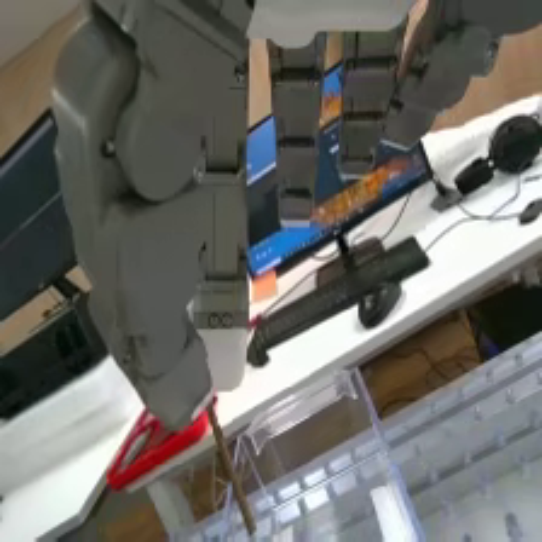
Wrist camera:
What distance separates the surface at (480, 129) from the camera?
0.932 metres
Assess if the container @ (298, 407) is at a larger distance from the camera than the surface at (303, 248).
Nope
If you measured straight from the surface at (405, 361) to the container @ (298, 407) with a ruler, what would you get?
1.755 metres
